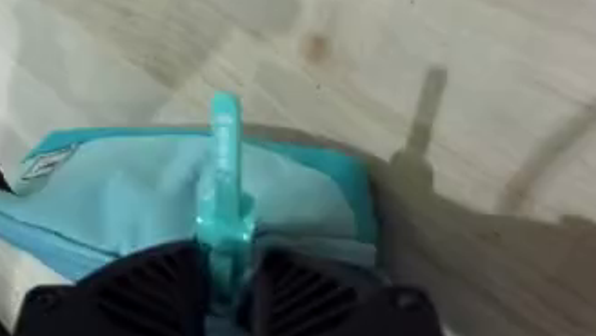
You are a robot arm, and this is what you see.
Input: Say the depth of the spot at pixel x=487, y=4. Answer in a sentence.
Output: The camera's distance to the spot at pixel x=487, y=4 comes out to 226 mm.
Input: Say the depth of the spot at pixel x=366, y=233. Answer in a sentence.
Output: The camera's distance to the spot at pixel x=366, y=233 comes out to 232 mm.
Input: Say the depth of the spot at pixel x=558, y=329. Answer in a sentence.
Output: The camera's distance to the spot at pixel x=558, y=329 comes out to 229 mm.
